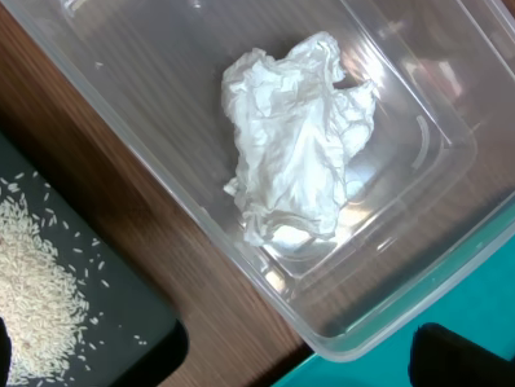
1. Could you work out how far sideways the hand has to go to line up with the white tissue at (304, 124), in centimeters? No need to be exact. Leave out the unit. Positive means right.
6
